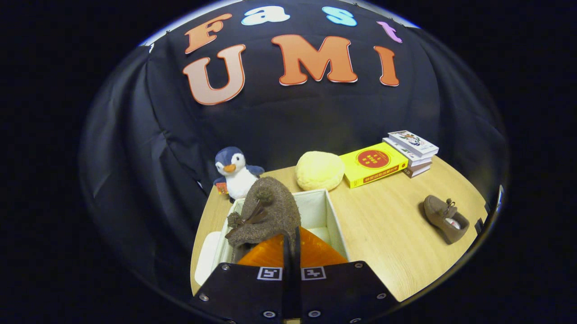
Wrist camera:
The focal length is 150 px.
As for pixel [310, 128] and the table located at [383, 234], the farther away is pixel [310, 128].
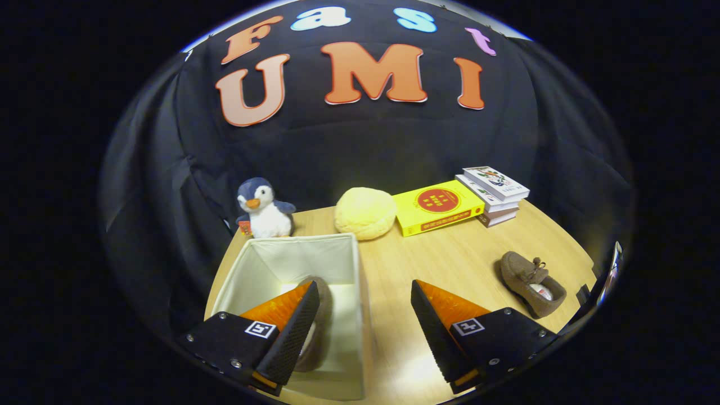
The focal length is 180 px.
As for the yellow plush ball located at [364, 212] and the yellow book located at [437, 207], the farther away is the yellow book.
